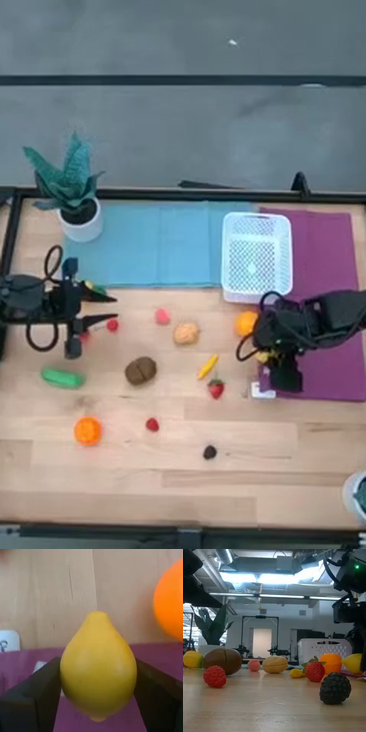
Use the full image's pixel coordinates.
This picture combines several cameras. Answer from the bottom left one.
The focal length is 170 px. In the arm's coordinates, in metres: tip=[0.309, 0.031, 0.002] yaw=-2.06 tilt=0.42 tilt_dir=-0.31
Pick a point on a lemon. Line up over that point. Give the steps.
Lemon: at (98, 667)
Going straight down, the gripper lands at: (97, 667)
Offset right in the image ≈ 0.000 m
Offset up in the image ≈ 0.002 m
Image right, in the arm's axes = (cos(yaw), sin(yaw)) = (cos(-2.06), sin(-2.06)) = (-0.470, -0.883)
Image up, in the arm's axes = (-sin(yaw), cos(yaw)) = (0.883, -0.470)
Move = offset right · image right + offset up · image up = 0.000 · (-0.470, -0.883) + 0.002 · (0.883, -0.470) = (0.002, -0.001) m
Target = tip + move = (0.309, 0.031) + (0.002, -0.001) = (0.311, 0.030) m
Distance to move = √(0.002² + (-0.001)²) = 0.002 m
Lined up before moving (within 0.02 m)? 0.002 < 0.02, so yes
